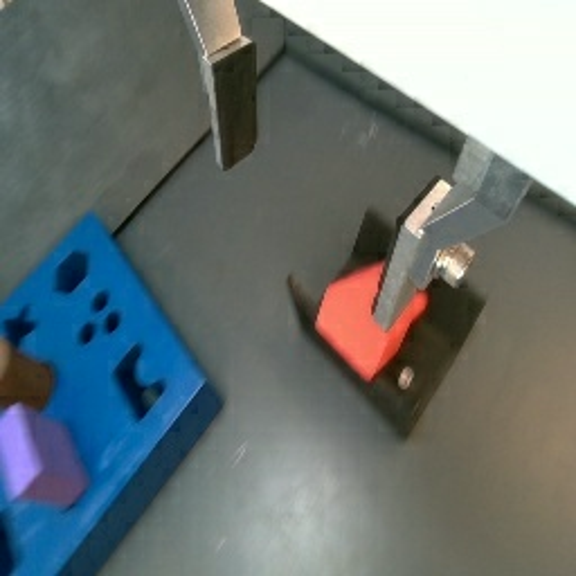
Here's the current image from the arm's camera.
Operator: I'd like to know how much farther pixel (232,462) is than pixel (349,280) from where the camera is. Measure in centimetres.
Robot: Around 6.6 centimetres.
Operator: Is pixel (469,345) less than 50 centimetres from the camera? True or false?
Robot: True.
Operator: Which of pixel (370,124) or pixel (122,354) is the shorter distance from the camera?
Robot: Pixel (122,354).
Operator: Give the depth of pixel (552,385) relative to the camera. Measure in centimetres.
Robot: Around 28.3 centimetres.
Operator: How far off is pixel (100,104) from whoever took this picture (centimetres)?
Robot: Around 42.3 centimetres.
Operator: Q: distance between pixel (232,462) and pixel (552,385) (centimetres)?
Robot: Around 27.1 centimetres.
